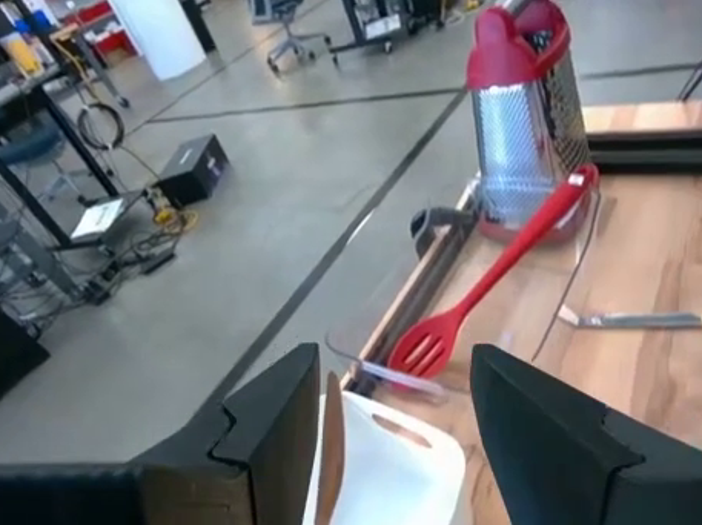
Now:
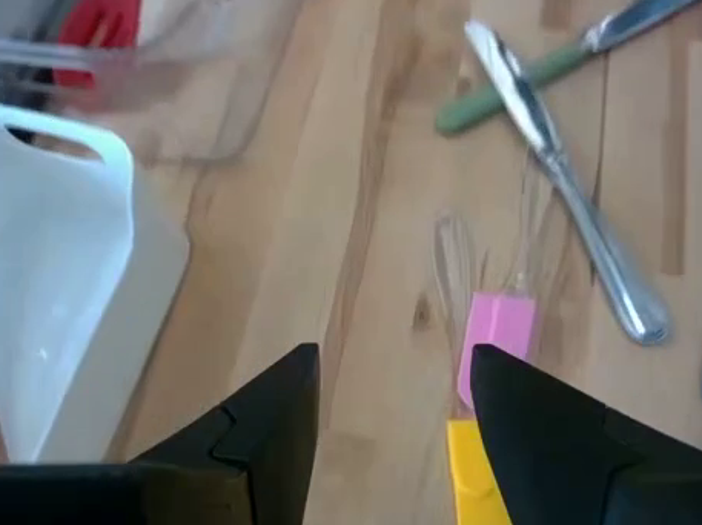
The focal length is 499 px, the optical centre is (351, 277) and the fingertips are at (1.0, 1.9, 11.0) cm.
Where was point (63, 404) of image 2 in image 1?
out of view
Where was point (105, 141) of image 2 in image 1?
[435, 435]
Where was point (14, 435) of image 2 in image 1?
out of view
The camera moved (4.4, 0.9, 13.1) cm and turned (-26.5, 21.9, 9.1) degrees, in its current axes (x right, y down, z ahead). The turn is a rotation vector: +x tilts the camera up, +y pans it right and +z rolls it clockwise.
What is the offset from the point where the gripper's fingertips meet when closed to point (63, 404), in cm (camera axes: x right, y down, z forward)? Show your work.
Match in image 1: out of view, so can't triangulate
Estimated depth ≈ 20.7 cm
Right of the camera ≈ -12.1 cm
Down from the camera ≈ 5.3 cm
Offset = (right, down, depth) - fingertips = (-12.1, 5.3, 20.7) - (1.0, 1.9, 11.0) = (-13.1, 3.4, 9.7) cm
Between the fingers? no
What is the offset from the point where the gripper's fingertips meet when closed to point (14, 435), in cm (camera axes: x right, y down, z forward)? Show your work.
Match in image 1: out of view, so can't triangulate
Estimated depth ≈ 25.8 cm
Right of the camera ≈ -17.7 cm
Down from the camera ≈ 8.3 cm
Offset = (right, down, depth) - fingertips = (-17.7, 8.3, 25.8) - (1.0, 1.9, 11.0) = (-18.7, 6.4, 14.8) cm
Between the fingers? no
